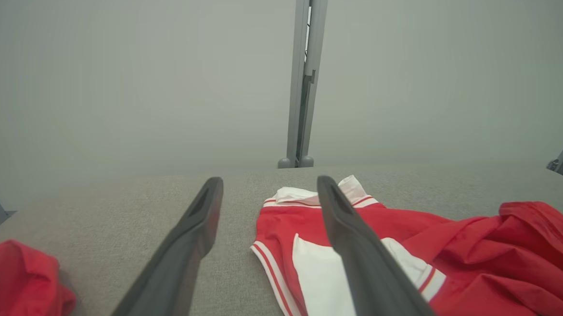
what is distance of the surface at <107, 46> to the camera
I'd estimate 53.5 centimeters.

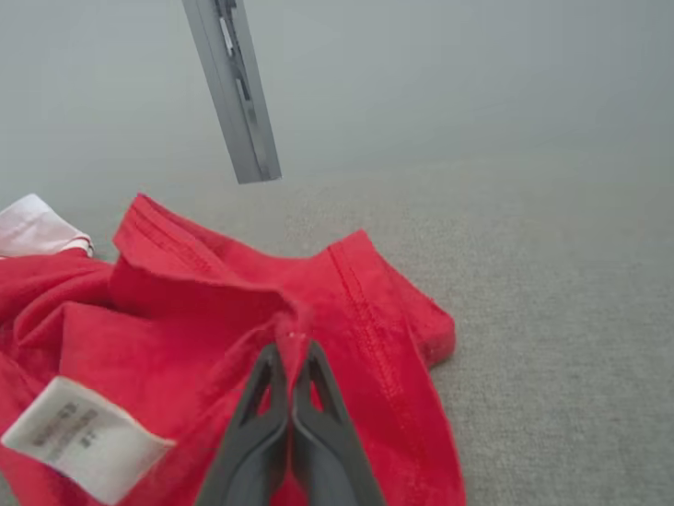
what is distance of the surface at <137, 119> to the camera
I'd estimate 67.1 centimeters.

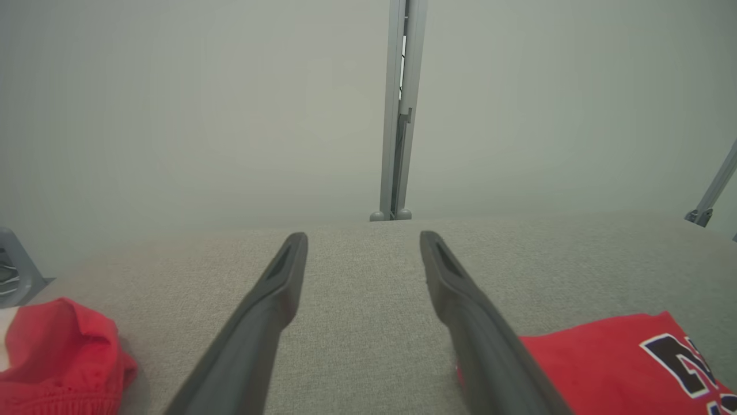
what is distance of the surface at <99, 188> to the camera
I'd estimate 64.2 centimeters.

